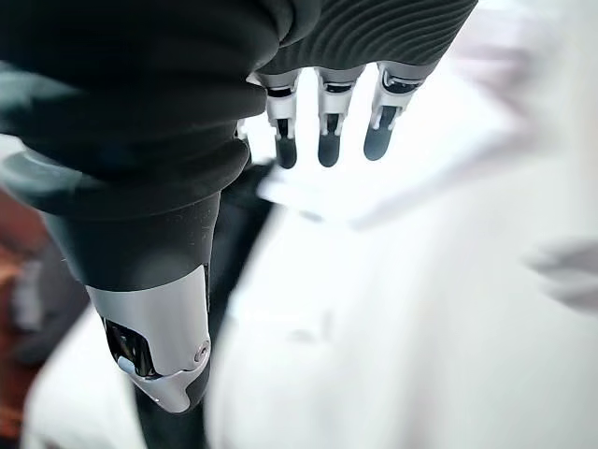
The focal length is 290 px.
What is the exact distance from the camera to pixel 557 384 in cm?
17.8

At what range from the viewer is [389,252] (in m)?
0.256

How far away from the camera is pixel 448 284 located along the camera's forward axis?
8.60 inches

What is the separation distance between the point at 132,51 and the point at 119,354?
0.071 m

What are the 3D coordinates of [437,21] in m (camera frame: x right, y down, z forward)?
(0.037, -0.053, 0.072)

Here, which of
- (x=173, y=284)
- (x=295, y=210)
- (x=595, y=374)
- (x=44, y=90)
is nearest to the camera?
(x=44, y=90)

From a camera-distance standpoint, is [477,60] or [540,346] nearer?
[540,346]

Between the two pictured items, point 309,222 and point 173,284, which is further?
point 309,222

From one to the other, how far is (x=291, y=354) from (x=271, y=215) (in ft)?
0.625

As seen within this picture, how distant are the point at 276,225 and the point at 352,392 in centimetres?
21.2

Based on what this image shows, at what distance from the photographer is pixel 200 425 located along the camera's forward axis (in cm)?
33.5

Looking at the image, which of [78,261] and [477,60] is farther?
[477,60]

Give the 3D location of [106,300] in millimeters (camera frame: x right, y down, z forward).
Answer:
(-41, 14, 68)

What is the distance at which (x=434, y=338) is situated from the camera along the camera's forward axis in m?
0.215

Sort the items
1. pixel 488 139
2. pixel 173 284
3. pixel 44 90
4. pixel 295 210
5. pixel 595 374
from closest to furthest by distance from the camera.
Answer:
pixel 44 90 → pixel 173 284 → pixel 595 374 → pixel 488 139 → pixel 295 210

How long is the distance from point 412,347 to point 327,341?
0.070 metres

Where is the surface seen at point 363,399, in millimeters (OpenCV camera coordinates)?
(63, 129, 239)

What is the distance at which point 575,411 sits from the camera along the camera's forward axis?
0.574 ft

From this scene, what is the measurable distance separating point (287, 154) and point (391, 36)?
8.3cm

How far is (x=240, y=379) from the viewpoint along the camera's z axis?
0.307 metres

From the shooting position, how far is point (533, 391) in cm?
18.5

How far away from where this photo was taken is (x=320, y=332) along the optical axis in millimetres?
266
